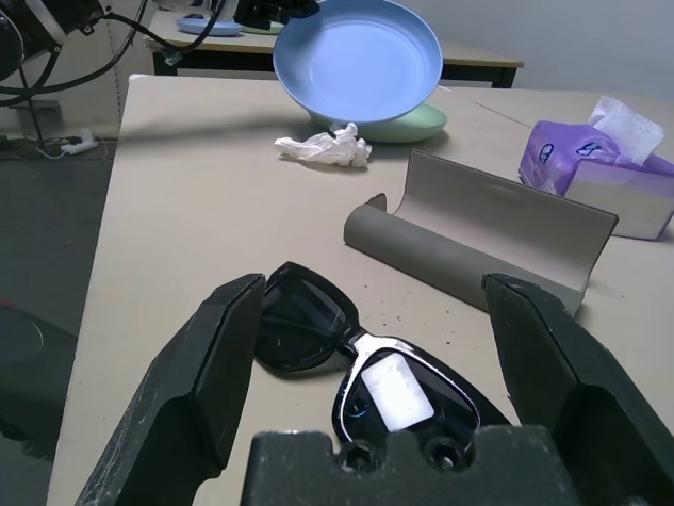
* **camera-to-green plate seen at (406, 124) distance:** 0.491 m
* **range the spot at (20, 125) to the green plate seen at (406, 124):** 2.211 m
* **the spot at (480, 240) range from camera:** 0.322 m
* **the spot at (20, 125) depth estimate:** 1.966 m
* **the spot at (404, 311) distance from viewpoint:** 0.243 m
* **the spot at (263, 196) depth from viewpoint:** 0.341 m
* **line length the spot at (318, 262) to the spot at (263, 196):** 0.098 m
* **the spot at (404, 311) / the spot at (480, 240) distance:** 0.115 m
